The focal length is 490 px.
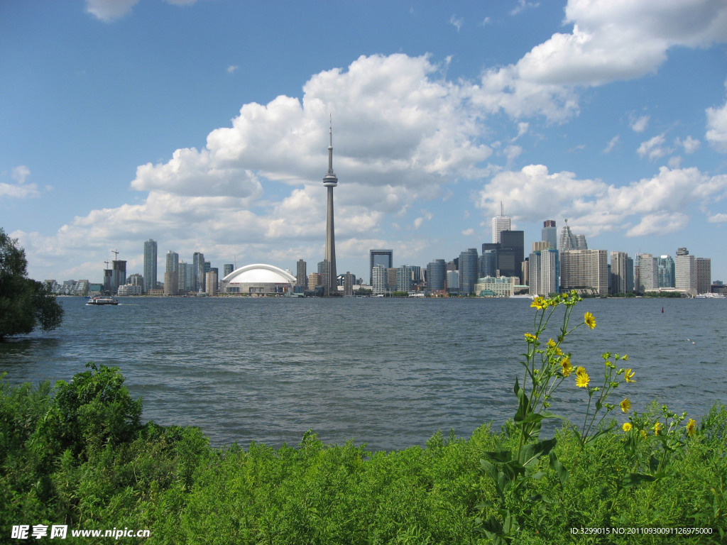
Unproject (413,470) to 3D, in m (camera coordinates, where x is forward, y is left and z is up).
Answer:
(6.00, -0.61, -2.42)

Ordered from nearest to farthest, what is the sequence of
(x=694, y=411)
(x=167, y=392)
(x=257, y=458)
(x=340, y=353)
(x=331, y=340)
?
1. (x=257, y=458)
2. (x=694, y=411)
3. (x=167, y=392)
4. (x=340, y=353)
5. (x=331, y=340)

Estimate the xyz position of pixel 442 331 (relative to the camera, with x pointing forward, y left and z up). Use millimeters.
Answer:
(52000, -8374, -6196)

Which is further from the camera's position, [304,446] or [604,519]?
[304,446]

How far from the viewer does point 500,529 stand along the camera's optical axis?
4.04m

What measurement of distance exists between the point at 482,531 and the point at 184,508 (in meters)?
3.21

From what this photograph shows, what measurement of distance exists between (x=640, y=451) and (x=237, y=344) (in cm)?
3581

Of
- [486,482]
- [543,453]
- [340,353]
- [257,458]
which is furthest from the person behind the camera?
[340,353]

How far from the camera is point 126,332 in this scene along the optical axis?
51656mm

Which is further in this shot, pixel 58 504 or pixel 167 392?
pixel 167 392

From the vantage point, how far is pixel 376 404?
1634 cm

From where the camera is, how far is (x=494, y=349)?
34.1 m

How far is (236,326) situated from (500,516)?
6082 cm

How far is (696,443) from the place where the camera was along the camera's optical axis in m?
5.02

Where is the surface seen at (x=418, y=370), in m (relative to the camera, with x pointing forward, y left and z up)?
(24.48, -2.74, -4.86)

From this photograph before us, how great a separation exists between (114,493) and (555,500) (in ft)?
16.1

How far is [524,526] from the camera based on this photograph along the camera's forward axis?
4.05 m

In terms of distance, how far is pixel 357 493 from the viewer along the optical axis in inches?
197

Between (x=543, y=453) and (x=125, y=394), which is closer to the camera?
(x=543, y=453)

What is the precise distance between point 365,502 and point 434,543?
0.90 meters

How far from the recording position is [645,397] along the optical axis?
1736 centimetres

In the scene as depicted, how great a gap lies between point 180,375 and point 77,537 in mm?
19525

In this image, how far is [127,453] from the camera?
7.05m
